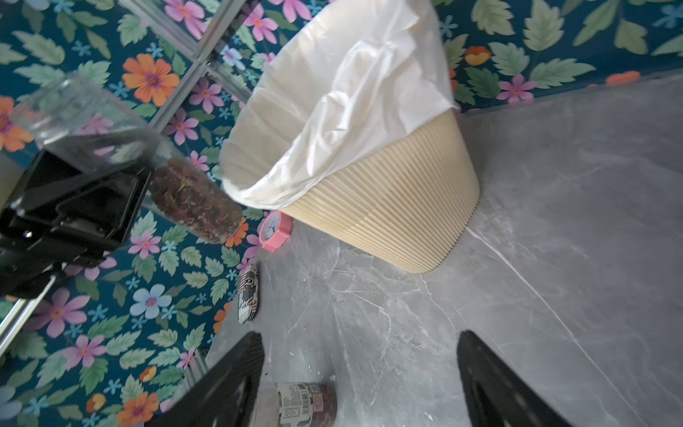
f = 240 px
For the fingertips to be even with the cream ribbed bin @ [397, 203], the arm must advance 17.8 cm.
I need to move sideways to line up with the cream ribbed bin, and the move is 4.8 cm to the right.
